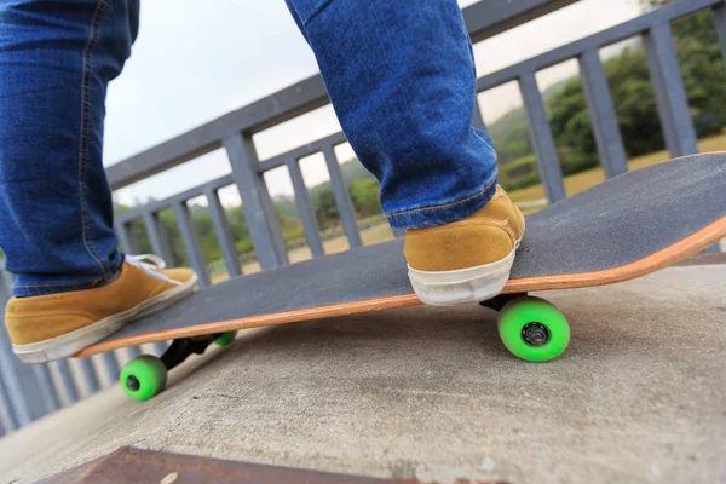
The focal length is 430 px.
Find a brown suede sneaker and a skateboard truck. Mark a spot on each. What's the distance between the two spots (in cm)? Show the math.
Brown suede sneaker: at (92, 310), depth ≈ 59.6 cm
Skateboard truck: at (157, 369), depth ≈ 60.4 cm
Gap in the image plane ≈ 12.3 cm
Depth gap = 60.4 - 59.6 = 0.8 cm
Straight-line distance = sqrt(gap in the image plane^2 + depth gap^2) = sqrt(12.3^2 + 0.8^2) = 12.3 cm
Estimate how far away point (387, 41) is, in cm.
35.8
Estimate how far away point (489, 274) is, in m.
0.390
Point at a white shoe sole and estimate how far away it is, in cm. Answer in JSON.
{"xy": [99, 328], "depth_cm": 60.0}
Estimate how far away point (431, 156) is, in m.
0.374
